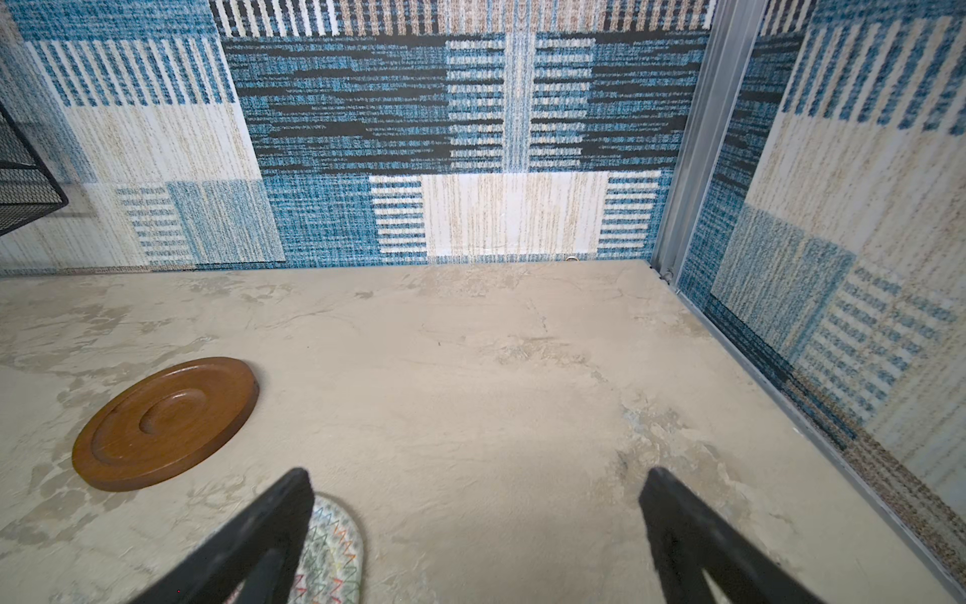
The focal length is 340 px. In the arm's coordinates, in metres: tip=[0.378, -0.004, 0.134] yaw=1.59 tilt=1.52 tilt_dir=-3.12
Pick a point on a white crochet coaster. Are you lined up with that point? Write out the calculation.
White crochet coaster: pixel (335, 544)
Where the gripper would land, going straight down: below the picture
Offset right in the picture ~ -0.079 m
Offset up in the picture ~ 0.046 m
Picture right, in the arm's axes = (cos(yaw), sin(yaw)) = (cos(1.59), sin(1.59)) = (-0.019, 1.000)
Picture up, in the arm's axes = (-sin(yaw), cos(yaw)) = (-1.000, -0.019)
Move = offset right * picture right + offset up * picture up = -0.079 * (-0.019, 1.000) + 0.046 * (-1.000, -0.019) = (-0.044, -0.080) m
Goal = tip + move = (0.378, -0.004) + (-0.044, -0.080) = (0.334, -0.084) m
Length of the move = sqrt((-0.044)**2 + (-0.080)**2) = 0.091 m
Lined up (within 0.02 m)? 0.091 >= 0.02, so no
